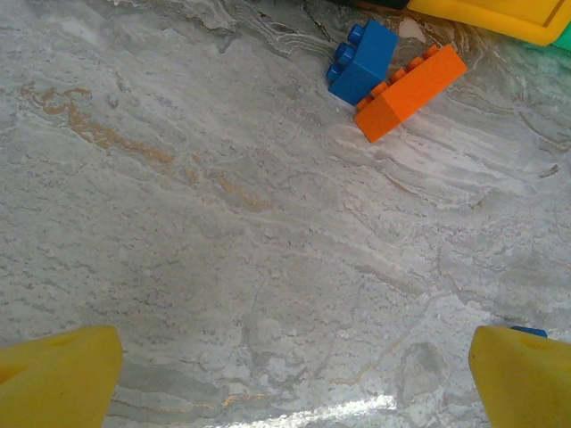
1. How far off is the square blue lego near <359, 69> from whoever took this picture, in centimeters? Leave out the unit.
18.2
2. how much do we translate the arm in the plane normal to the approach direction to target the square blue lego near <359, 69>
Answer in centimeters. Leave out the unit. Positive means right and up.
[3.4, 6.2]
